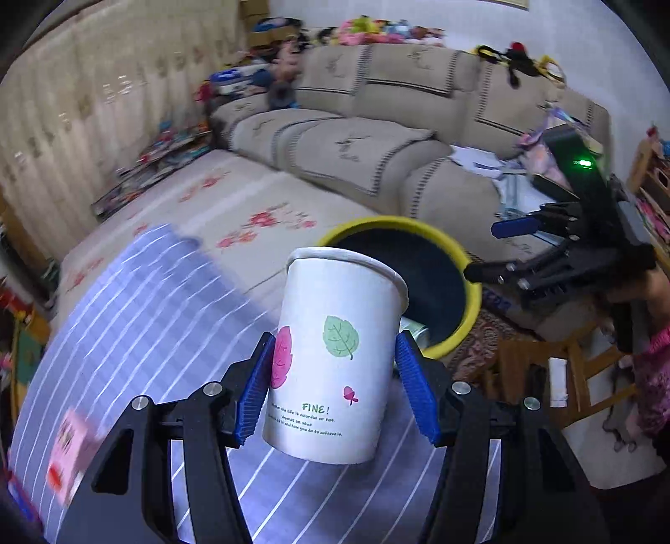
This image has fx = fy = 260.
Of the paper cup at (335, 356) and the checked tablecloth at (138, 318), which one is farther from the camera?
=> the checked tablecloth
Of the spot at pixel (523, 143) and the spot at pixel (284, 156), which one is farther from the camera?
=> the spot at pixel (284, 156)
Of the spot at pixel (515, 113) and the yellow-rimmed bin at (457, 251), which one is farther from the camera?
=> the spot at pixel (515, 113)
